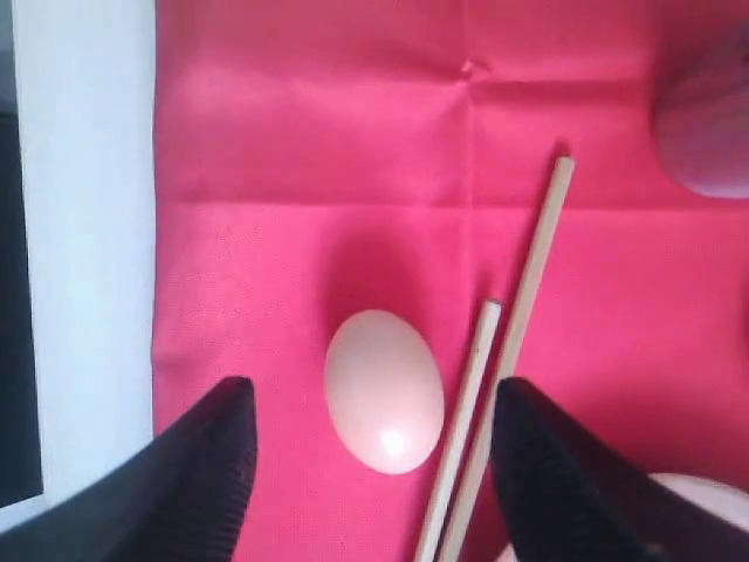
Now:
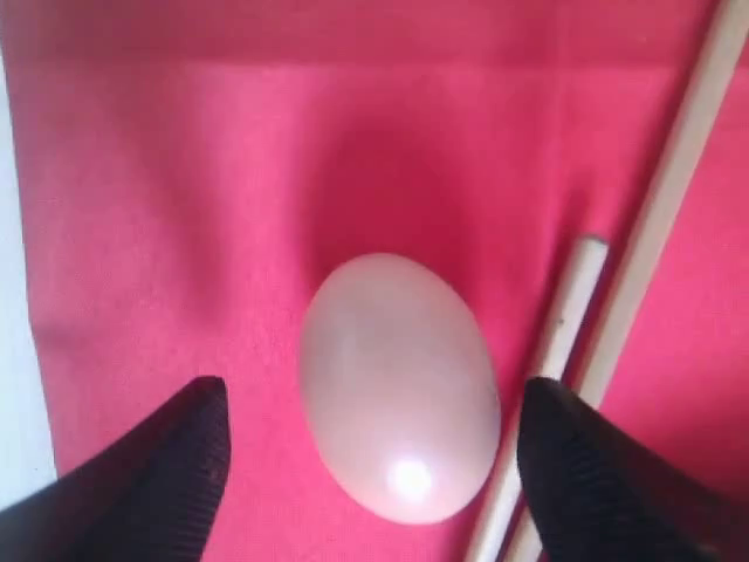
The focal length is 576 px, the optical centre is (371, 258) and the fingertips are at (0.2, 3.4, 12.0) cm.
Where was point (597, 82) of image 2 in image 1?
[490, 215]
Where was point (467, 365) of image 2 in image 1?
[426, 377]
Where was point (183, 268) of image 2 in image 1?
[253, 319]
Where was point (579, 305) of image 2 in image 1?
[488, 341]
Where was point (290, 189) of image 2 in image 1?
[318, 273]
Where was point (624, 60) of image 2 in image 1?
[503, 203]
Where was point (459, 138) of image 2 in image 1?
[415, 245]
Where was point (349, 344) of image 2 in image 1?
[356, 364]
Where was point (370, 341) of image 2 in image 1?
[369, 361]
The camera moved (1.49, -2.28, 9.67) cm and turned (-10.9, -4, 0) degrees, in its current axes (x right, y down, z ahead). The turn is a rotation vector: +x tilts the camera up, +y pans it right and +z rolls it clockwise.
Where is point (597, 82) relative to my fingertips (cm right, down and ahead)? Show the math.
Same point in image 1: (490, 215)
Lens distortion: small
Without the rotation = (490, 215) rotated by (10.9, 4, 0) degrees = (538, 100)
Shift in x = 538 - 597 = -59 px
Pixels from centre = 538 - 371 = 167 px
Depth = (focal length * move right - pixels from centre * move ahead) / shift = (576 * 1.49 - 167 * 9.67) / (-59) = (858.24 - 1614.89) / (-59) = -756.65 / (-59) = 12.8 cm
Right of the camera = (x - centre x) * depth / focal length = (597 - 371) * 12.8 / 576 = 5.0 cm
Down from the camera = (y - centre y) * depth / focal length = (82 - 258) * 12.8 / 576 = -3.9 cm
From the fingertips = (right, down, depth) - fingertips = (5.0, -3.9, 12.8) - (0.2, 3.4, 12.0) = (4.8, -7.3, 0.8) cm
If I closed now, would that point be between the fingertips? no
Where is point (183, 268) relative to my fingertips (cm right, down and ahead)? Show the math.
Same point in image 1: (253, 319)
Lens distortion: small
Without the rotation = (253, 319) rotated by (10.9, 4, 0) degrees = (295, 209)
Shift in x = 295 - 183 = 112 px
Pixels from centre = 295 - 371 = -76 px
Depth = (focal length * move right - pixels from centre * move ahead) / shift = (576 * 1.49 - (-76) * 9.67) / 112 = (858.24 - (-734.92)) / 112 = 1593.16 / 112 = 14.2 cm
Right of the camera = (x - centre x) * depth / focal length = (183 - 371) * 14.2 / 576 = -4.6 cm
Down from the camera = (y - centre y) * depth / focal length = (268 - 258) * 14.2 / 576 = 0.2 cm
From the fingertips = (right, down, depth) - fingertips = (-4.6, 0.2, 14.2) - (0.2, 3.4, 12.0) = (-4.8, -3.2, 2.2) cm
If I closed now, would that point be between the fingertips? no
